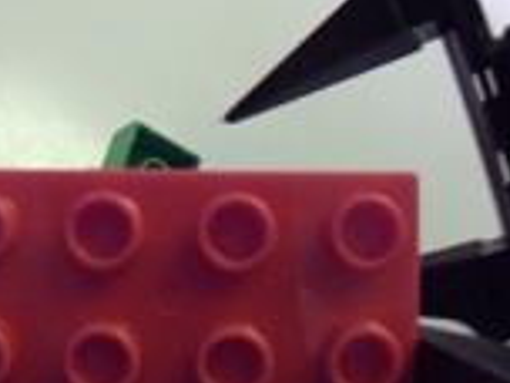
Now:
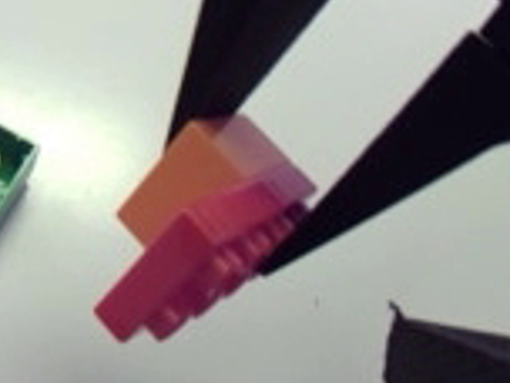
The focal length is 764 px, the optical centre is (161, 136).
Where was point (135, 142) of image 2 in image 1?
hidden
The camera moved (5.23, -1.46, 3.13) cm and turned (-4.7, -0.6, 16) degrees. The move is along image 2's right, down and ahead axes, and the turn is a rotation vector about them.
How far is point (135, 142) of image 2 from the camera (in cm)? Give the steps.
In image 1: hidden, so can't triangulate
Depth by eye ~ 30.2 cm
